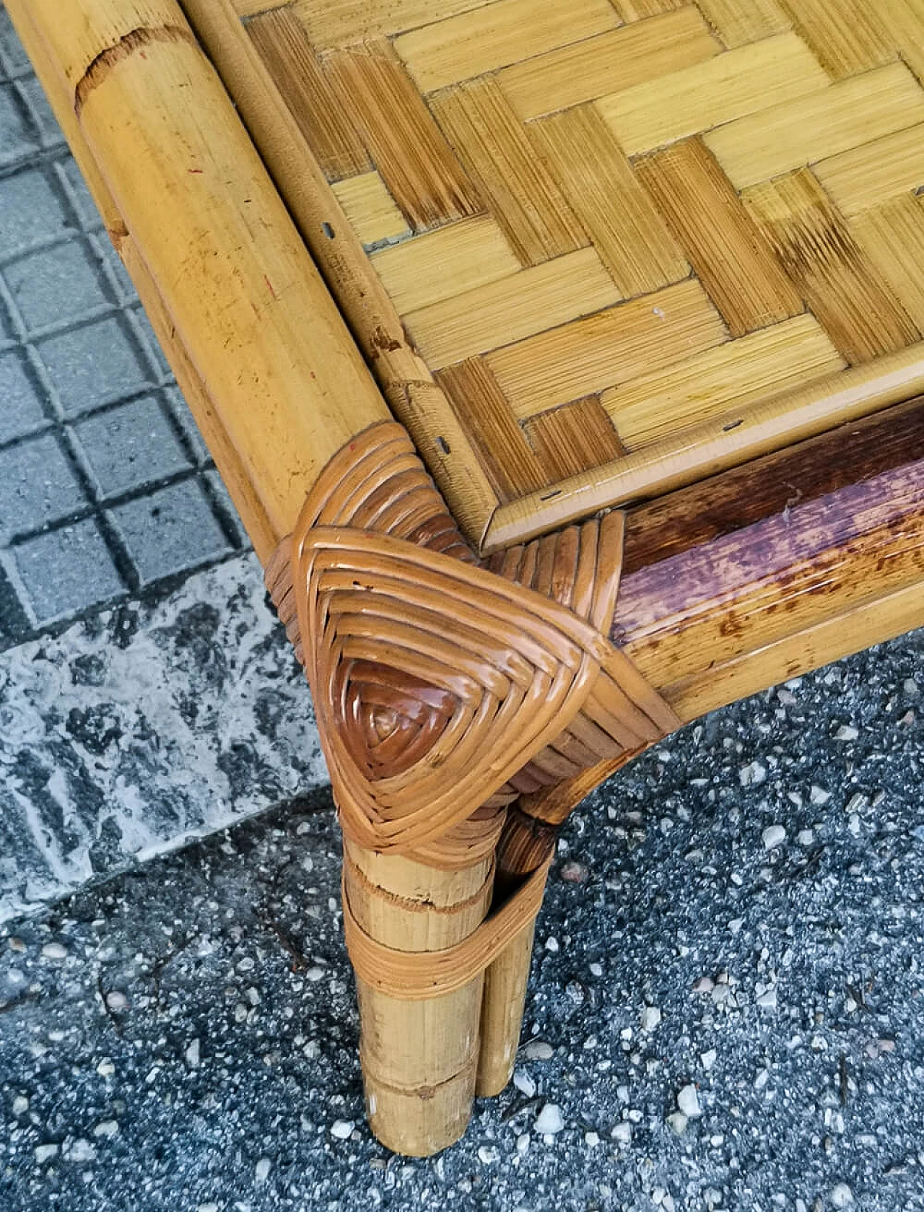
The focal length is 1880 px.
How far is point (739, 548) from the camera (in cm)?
62.1
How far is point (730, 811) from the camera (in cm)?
89.9
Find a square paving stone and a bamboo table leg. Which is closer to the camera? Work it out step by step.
Square paving stone: at (170, 530), depth ≈ 95.6 cm
Bamboo table leg: at (428, 1028), depth ≈ 74.7 cm
Comparison: 74.7 < 95.6
Closer to the camera: bamboo table leg
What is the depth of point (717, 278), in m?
0.709
